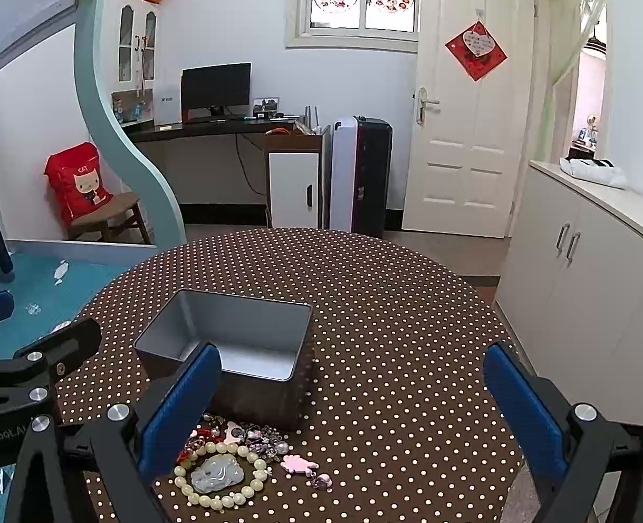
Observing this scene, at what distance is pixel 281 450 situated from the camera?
228 mm

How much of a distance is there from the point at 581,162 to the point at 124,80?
2.568m

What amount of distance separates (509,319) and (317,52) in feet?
6.470

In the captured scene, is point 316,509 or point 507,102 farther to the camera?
point 507,102

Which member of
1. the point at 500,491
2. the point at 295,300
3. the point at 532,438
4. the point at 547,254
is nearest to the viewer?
the point at 532,438

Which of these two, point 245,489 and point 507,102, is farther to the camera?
point 507,102

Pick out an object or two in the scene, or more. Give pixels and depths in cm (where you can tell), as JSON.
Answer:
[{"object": "tin", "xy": [230, 337], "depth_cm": 34.1}, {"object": "bracelet", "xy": [218, 474]}]

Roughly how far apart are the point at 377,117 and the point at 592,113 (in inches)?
131.62

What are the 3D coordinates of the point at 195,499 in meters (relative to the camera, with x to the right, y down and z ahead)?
(-0.096, 0.173, 0.178)

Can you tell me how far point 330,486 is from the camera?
0.674 feet

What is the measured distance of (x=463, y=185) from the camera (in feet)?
6.852

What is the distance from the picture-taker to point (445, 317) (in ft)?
1.261

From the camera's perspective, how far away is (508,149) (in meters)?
1.908

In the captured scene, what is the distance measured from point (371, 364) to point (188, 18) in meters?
2.557

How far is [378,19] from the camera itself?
1799mm

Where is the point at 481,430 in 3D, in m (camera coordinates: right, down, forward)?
(0.139, 0.153, 0.237)

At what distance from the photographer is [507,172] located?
1.988 meters

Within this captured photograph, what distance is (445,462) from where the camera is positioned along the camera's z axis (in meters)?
0.215
